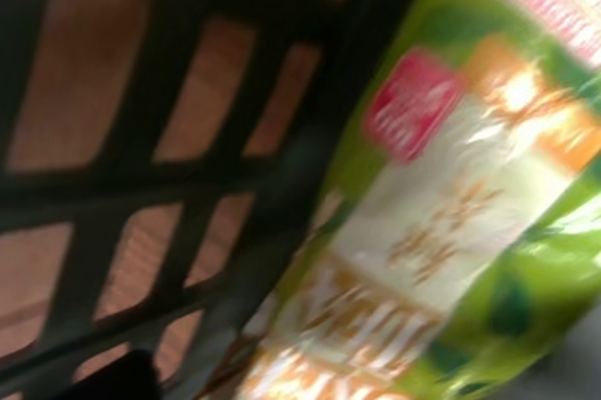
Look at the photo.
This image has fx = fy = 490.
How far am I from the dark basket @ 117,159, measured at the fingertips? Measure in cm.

6.0 centimetres.

